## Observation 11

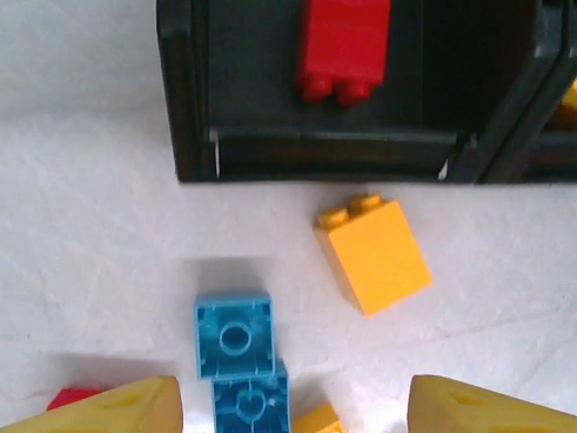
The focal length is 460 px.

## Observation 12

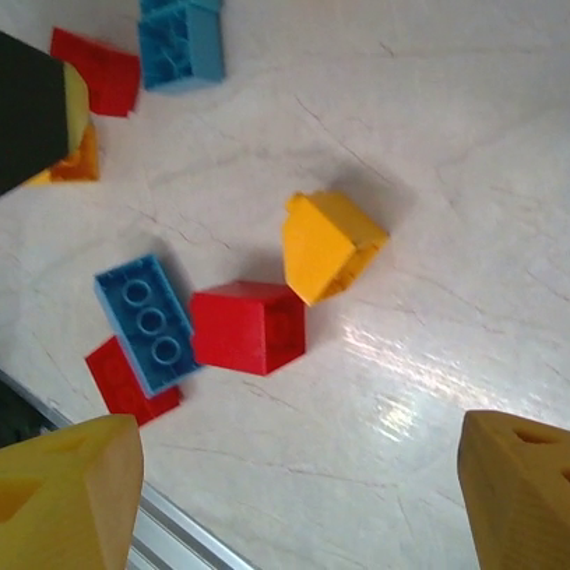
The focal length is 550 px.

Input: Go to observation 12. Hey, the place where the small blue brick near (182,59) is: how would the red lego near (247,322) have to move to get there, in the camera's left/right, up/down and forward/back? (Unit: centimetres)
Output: left: 3.3, up: 11.7, forward: 3.0
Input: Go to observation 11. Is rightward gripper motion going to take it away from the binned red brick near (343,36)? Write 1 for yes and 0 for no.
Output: 0
